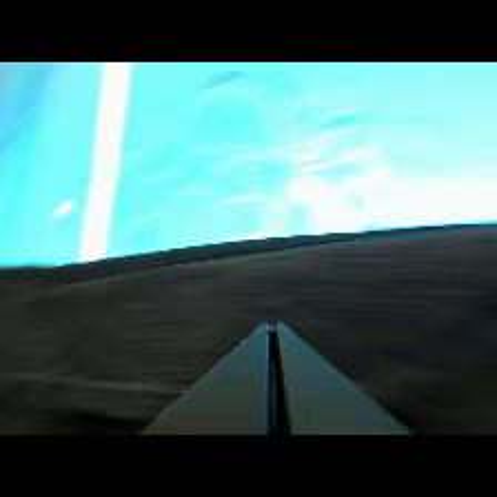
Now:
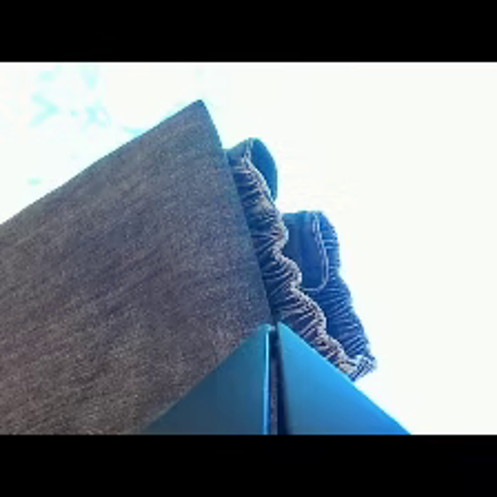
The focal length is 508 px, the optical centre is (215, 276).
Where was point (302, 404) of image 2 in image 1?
on the gripper
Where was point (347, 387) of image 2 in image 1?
on the gripper
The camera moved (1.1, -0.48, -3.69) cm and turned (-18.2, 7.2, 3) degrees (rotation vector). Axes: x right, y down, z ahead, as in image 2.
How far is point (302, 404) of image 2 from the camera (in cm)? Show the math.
In image 1: it moves with the camera, so can't triangulate
Depth by eye ≈ 11.2 cm
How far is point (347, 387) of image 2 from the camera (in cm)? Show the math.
In image 1: it moves with the camera, so can't triangulate
Depth by eye ≈ 11.7 cm
